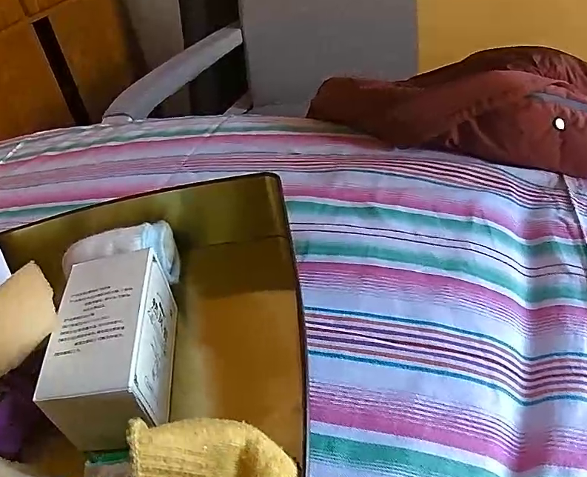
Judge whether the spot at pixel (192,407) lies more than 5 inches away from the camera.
yes

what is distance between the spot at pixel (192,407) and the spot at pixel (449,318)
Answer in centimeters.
15.4 centimeters

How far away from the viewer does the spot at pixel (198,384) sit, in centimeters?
23.0 centimeters

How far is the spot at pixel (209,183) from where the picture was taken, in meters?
0.294 meters

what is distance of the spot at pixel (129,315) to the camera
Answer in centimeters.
20.4 centimeters

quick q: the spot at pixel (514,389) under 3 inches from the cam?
no

